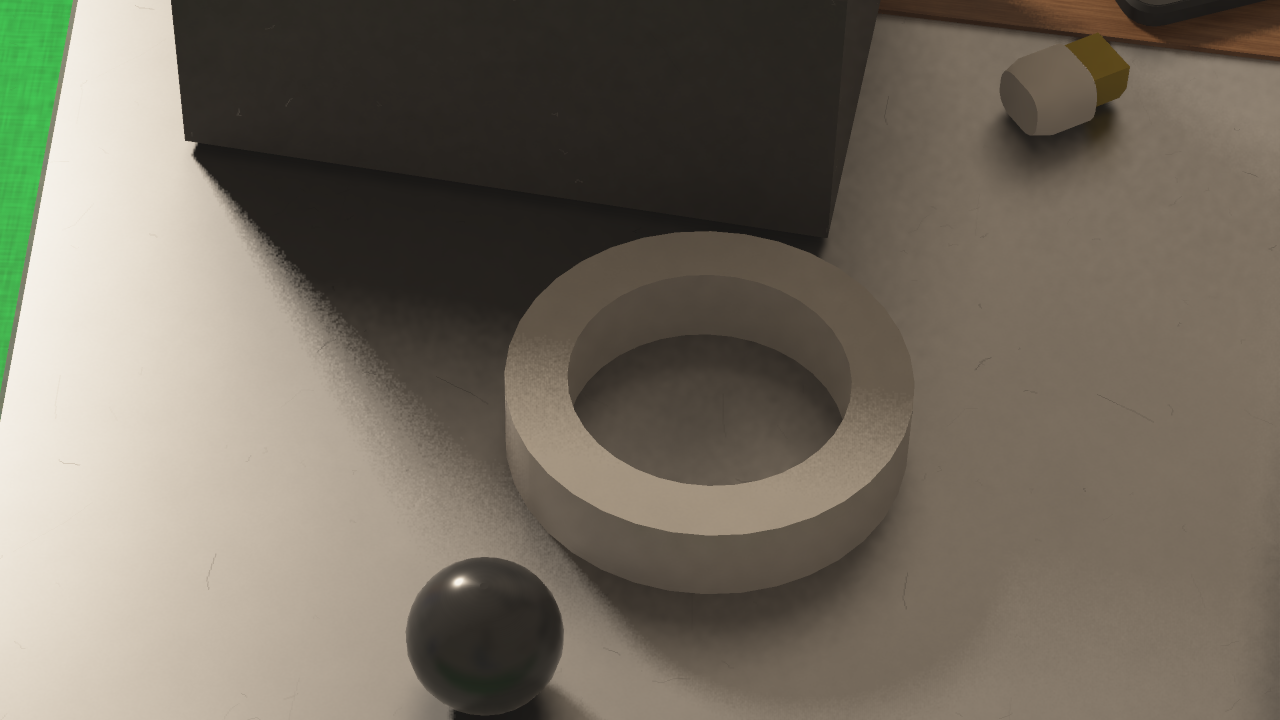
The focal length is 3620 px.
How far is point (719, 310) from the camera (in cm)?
100.2
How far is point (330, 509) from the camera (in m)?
0.964
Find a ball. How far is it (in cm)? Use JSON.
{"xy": [484, 636], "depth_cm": 89.1}
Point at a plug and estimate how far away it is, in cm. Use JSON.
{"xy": [1062, 85], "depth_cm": 105.4}
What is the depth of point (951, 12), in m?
1.100
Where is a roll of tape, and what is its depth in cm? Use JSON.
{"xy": [693, 518], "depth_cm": 93.3}
